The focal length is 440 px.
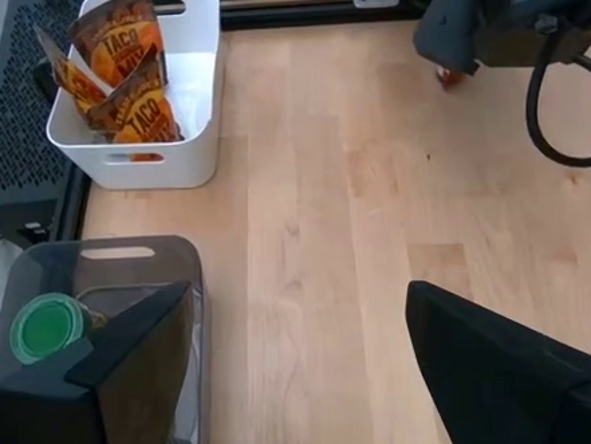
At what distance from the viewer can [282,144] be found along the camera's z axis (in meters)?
0.439

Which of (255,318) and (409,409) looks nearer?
(409,409)

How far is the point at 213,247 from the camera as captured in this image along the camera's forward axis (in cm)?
38.9

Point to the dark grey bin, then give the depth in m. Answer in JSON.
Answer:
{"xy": [119, 258], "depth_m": 0.324}

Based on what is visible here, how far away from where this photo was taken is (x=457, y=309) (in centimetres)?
8.8

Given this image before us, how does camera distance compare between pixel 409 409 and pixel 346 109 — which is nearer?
pixel 409 409

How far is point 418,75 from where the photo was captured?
0.478 m

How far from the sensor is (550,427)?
6.3 centimetres

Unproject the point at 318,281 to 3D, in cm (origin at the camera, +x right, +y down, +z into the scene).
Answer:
(1.8, 5.1, 37.5)

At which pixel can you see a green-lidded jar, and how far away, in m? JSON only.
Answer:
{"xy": [48, 325], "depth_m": 0.245}

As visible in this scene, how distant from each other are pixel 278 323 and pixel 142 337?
0.295 m

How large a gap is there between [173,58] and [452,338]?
48.1cm

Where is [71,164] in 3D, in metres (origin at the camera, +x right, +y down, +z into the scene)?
(-0.218, -0.056, 0.405)

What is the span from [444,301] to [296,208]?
12.45 inches

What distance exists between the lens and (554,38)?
0.262 m

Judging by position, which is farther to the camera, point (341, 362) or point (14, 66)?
point (14, 66)

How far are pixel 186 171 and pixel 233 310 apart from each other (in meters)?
0.131

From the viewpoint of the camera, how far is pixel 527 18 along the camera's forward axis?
9.83 inches

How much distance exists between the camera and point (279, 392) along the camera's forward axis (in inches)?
13.16
